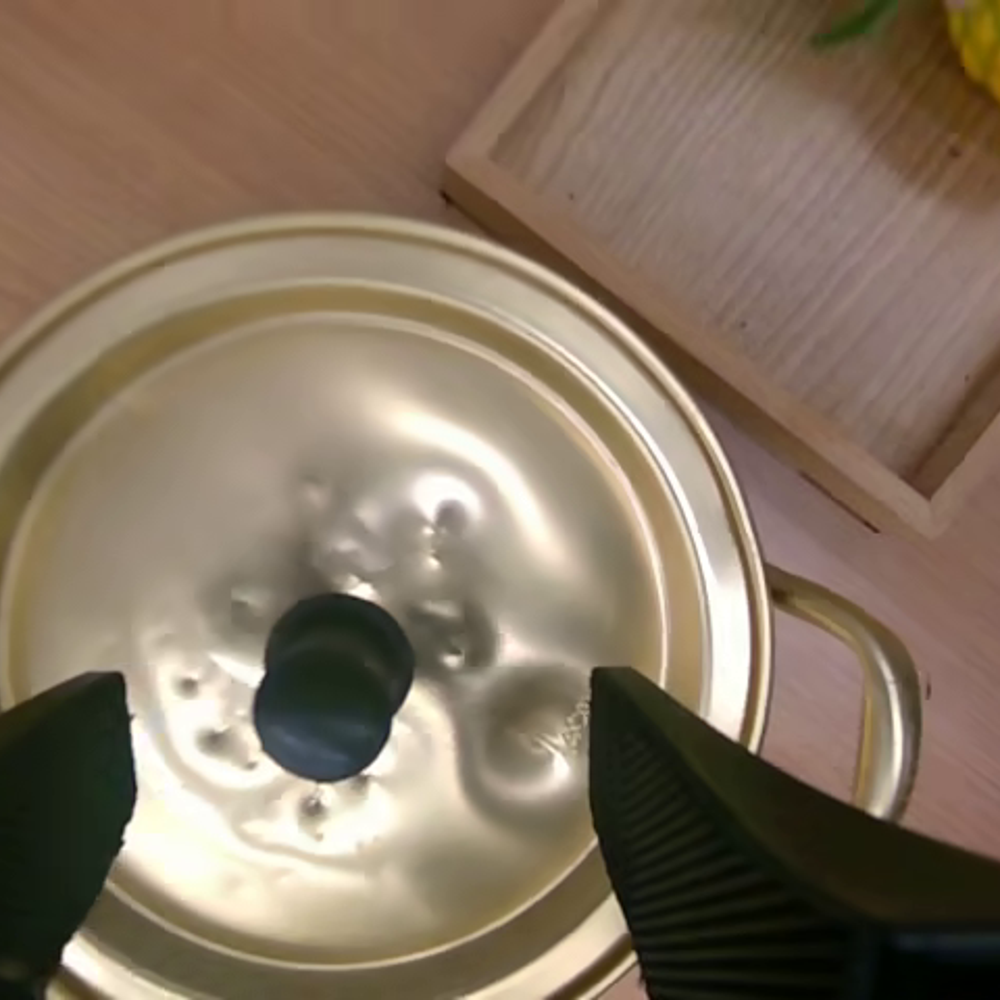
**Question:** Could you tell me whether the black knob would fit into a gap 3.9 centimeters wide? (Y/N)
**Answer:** Y

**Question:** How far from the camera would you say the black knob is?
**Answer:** 13 centimeters

